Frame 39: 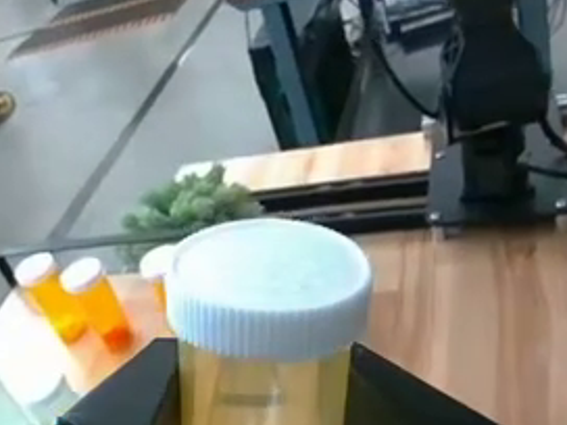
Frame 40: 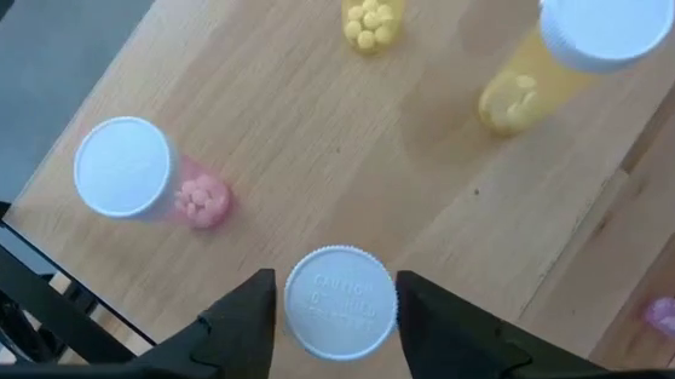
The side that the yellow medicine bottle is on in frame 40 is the right.
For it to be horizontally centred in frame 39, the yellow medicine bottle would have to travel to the right.
